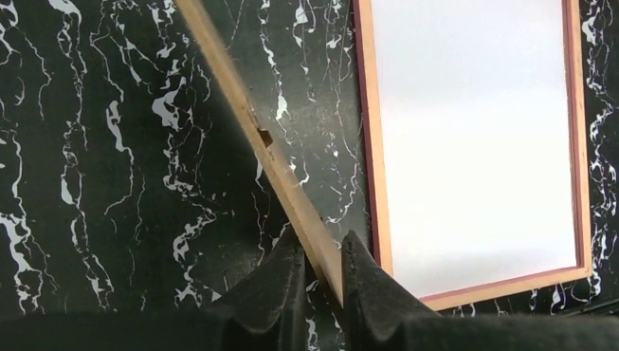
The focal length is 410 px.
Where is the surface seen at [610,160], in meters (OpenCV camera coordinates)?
(0.467, -0.023, 0.603)

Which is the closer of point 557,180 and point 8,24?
point 8,24

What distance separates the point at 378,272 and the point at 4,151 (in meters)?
0.449

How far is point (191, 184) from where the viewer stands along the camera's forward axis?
17.98 inches

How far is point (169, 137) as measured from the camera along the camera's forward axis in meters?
0.451

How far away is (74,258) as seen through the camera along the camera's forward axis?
16.95 inches

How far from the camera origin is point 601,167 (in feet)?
1.965

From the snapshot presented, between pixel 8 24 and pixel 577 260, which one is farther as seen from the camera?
pixel 577 260

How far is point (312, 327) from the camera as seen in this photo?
19.38 inches

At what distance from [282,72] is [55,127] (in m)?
0.241

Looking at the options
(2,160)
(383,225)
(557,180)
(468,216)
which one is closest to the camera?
(2,160)

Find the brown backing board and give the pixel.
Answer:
[222,86]

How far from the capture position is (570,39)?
1.853 feet

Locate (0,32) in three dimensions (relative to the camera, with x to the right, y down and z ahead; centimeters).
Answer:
(-29.8, -13.8, 41.3)

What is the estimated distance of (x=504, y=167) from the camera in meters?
0.553

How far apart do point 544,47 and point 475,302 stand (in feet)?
1.219

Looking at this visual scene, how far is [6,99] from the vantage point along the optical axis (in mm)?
415

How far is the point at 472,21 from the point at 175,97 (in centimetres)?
38.8
